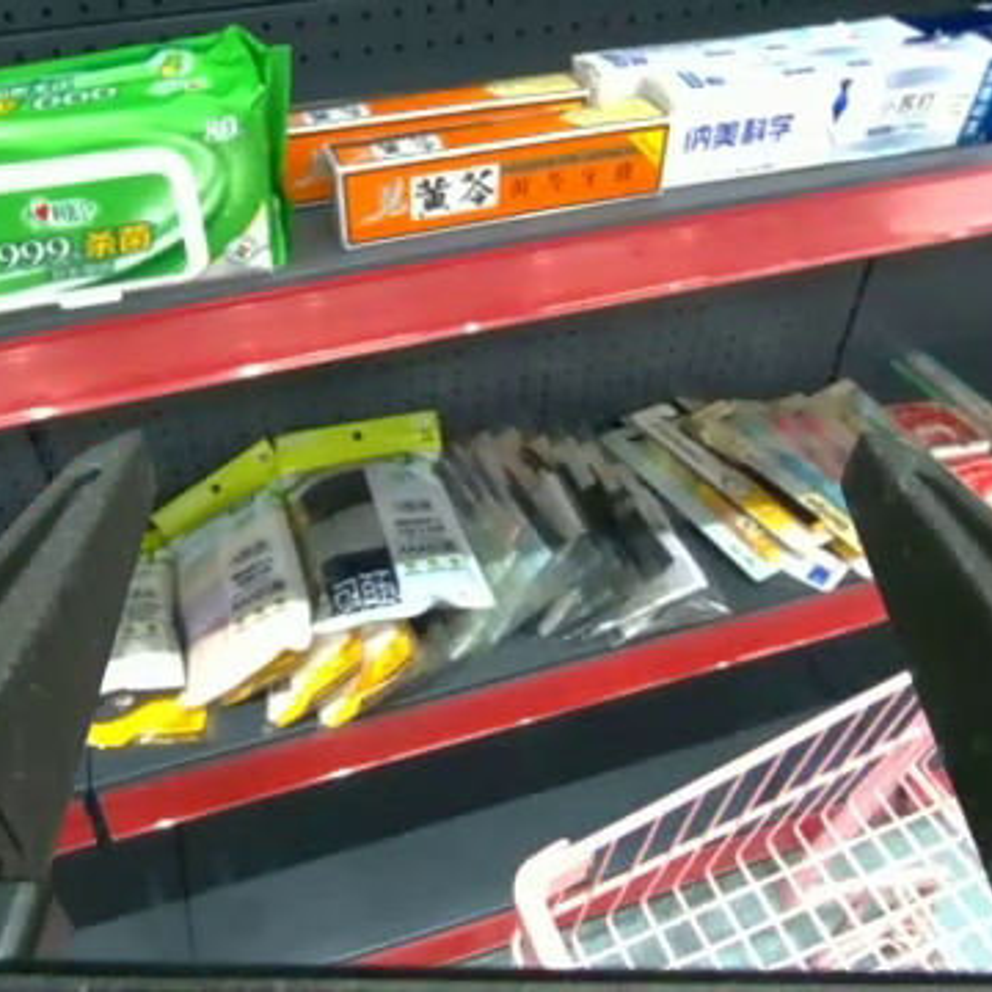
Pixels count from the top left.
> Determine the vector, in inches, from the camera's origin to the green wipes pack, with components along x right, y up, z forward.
[-5.9, 5.1, 14.8]
